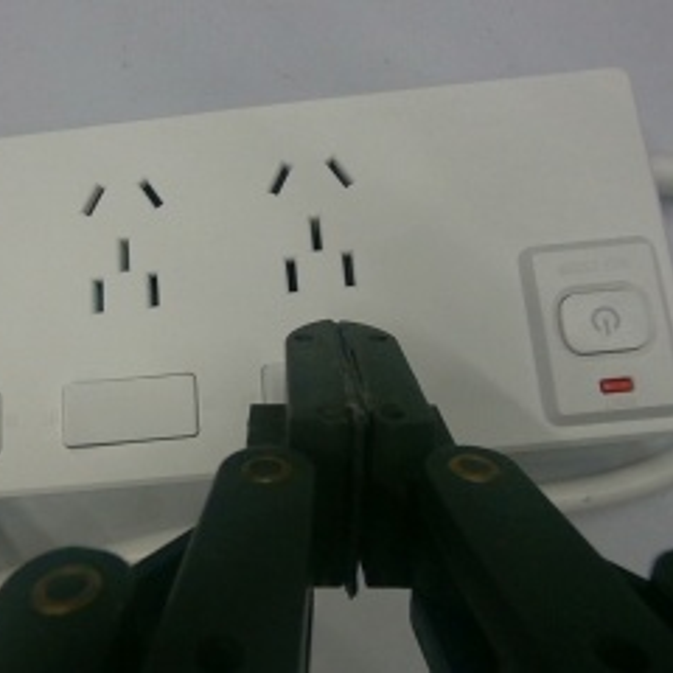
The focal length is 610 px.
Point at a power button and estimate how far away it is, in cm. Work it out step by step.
Position in the image: (604, 315)
Edge pixels: (563, 325), (649, 317)
Apparent size = sqrt((649 - 563)^2 + (325 - 317)^2) = 86 px
Physical size: about 1.8 cm
Depth = focal length * physical size / apparent size = 610 * 1.8 / 86 = 12.8 cm
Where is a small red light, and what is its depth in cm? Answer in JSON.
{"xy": [615, 385], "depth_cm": 12.5}
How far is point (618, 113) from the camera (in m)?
0.137
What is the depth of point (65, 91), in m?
0.175
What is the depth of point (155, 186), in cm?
14.2
